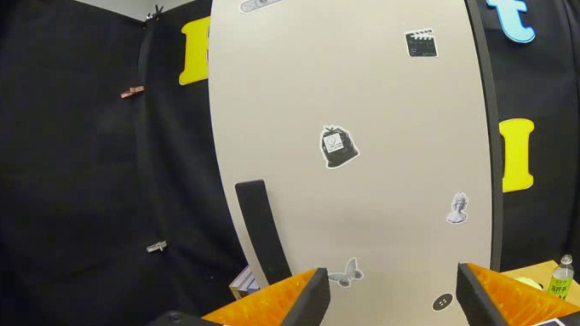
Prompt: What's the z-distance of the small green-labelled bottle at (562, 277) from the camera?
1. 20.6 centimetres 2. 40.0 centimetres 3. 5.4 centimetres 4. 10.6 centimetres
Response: 2.

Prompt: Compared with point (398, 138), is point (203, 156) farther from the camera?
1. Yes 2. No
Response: 1.

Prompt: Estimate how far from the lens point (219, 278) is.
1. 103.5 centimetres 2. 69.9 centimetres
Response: 1.

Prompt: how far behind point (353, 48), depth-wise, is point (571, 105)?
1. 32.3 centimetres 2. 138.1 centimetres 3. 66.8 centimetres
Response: 1.

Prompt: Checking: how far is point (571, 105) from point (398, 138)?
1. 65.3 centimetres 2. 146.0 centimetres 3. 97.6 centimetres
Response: 3.

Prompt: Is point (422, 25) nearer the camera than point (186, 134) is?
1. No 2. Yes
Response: 2.

